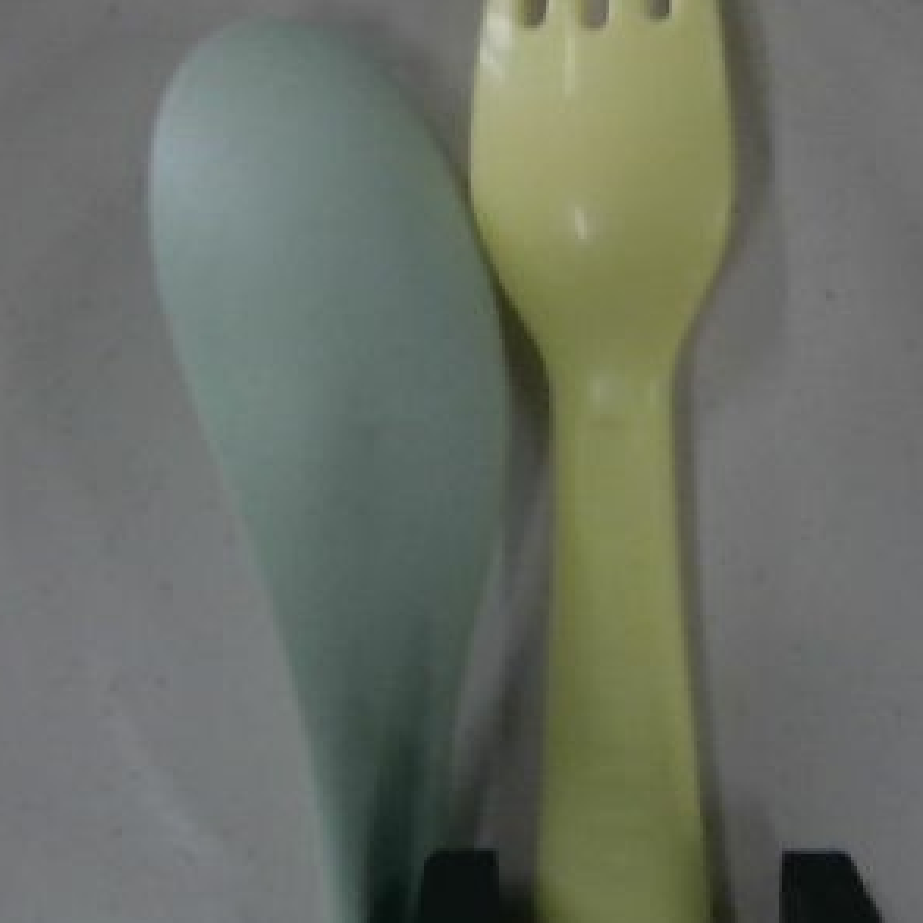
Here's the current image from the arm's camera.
Work out how long the spoon at (318, 259) is. (Unit: centimeters) Return JSON. -> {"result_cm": 8.4}
To grasp the spoon at (318, 259), what opening width is needed? (Unit: centimeters) Return JSON. -> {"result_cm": 2.8}
How far is the spoon at (318, 259) to the fork at (604, 117)? (Unit: centimeters) Return JSON. -> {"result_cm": 3.2}
